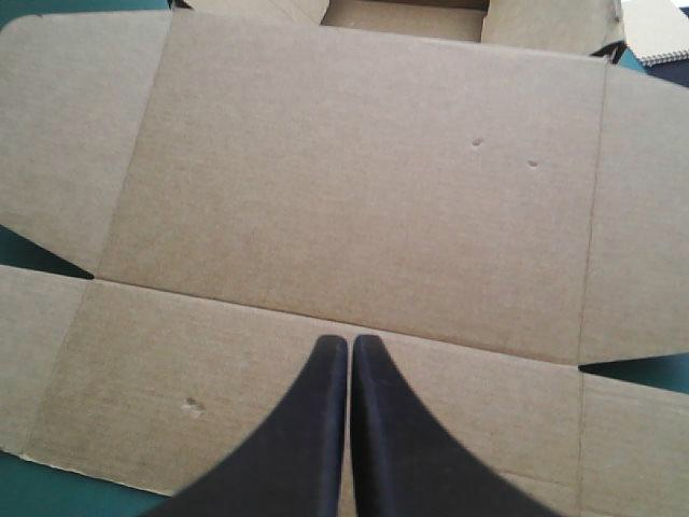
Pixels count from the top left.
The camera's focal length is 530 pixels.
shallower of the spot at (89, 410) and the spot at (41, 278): the spot at (89, 410)
